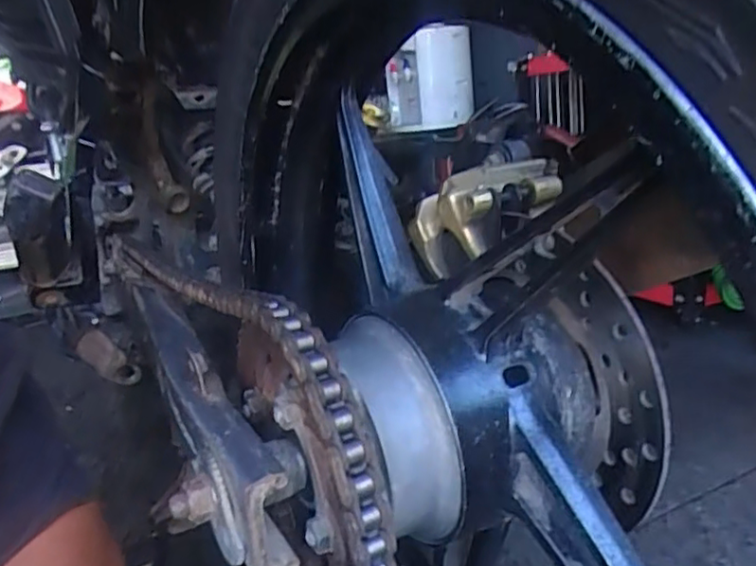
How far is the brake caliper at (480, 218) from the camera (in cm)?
38.1
